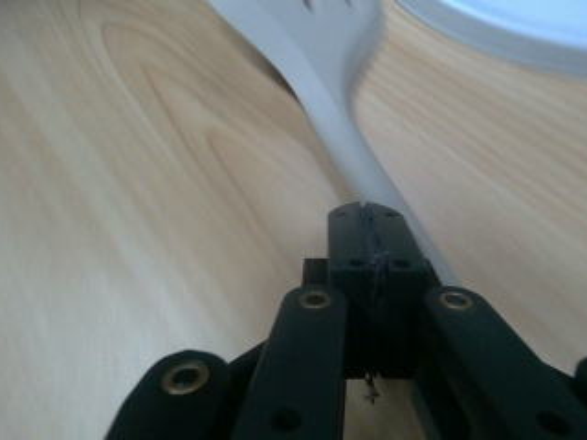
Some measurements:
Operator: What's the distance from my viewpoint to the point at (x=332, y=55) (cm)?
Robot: 14.6
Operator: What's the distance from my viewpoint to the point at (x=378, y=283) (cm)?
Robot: 7.5
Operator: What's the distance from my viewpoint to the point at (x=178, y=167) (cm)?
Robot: 13.9
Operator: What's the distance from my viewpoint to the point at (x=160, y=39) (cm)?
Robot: 17.5
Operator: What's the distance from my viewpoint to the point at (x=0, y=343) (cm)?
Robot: 11.5
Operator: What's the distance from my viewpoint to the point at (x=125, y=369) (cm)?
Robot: 10.7
